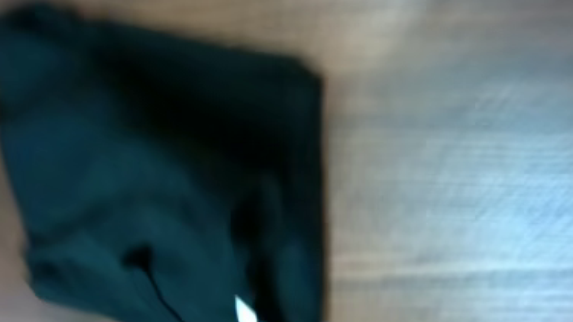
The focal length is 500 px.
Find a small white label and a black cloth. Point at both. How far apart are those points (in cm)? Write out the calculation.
Small white label: at (245, 313), depth ≈ 29.3 cm
Black cloth: at (161, 125), depth ≈ 25.3 cm
Offset across the image ≈ 11.1 cm
Depth offset = 29.3 − 25.3 = 4.0 cm
Total distance = √(offset across the image² + depth offset²) = √(11.1² + 4.0²) = 11.8 cm
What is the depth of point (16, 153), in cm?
29.4
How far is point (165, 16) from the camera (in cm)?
25.4
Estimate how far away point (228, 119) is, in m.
0.261
